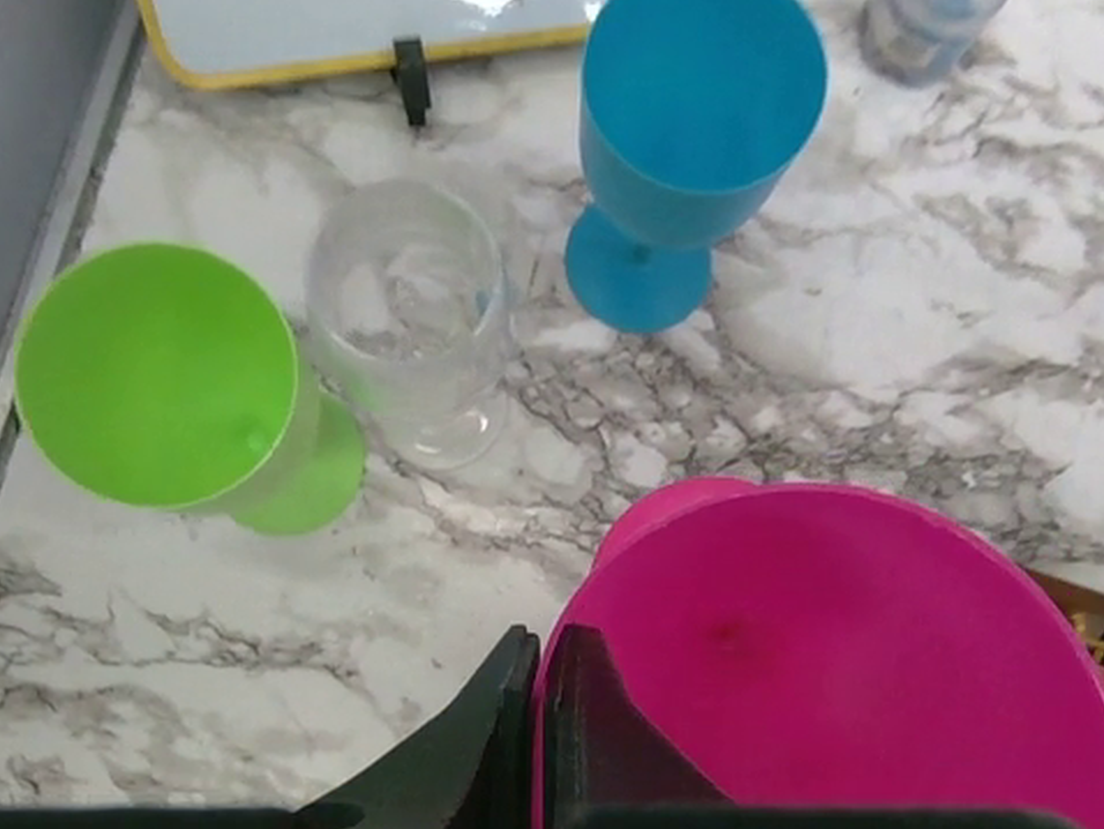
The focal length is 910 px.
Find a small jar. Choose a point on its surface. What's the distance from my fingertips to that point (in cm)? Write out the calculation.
Where the fingertips would meet: at (551, 646), depth ≈ 14.9 cm
Small jar: at (922, 19), depth ≈ 43.9 cm
Ahead = object depth - fingertip depth = 43.9 - 14.9 = 29.0 cm
Right of the fingertips ≈ 16.8 cm
Down from the fingertips ≈ -27.0 cm
Straight-line distance = sqrt(ahead^2 + right^2 + down^2) = sqrt(29.0^2 + 16.8^2 + (-27.0)^2) = 43.0 cm
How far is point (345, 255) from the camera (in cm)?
27.9
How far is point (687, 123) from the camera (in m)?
0.359
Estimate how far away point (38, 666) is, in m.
0.416
